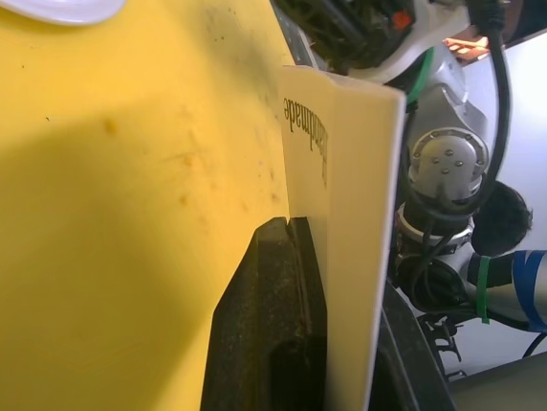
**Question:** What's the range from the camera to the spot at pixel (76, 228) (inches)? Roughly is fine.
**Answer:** 4

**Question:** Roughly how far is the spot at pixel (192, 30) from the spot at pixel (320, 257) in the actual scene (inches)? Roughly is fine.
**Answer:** 7

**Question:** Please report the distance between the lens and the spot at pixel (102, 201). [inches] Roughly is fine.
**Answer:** 5

